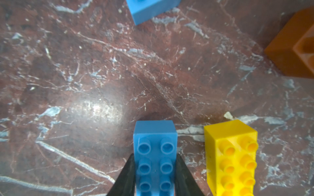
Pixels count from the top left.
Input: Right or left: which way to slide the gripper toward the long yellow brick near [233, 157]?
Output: right
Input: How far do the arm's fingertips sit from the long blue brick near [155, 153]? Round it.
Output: 2 cm
